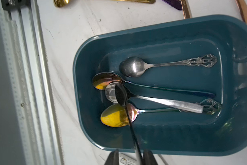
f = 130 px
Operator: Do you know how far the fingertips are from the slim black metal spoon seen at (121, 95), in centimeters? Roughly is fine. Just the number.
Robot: 15
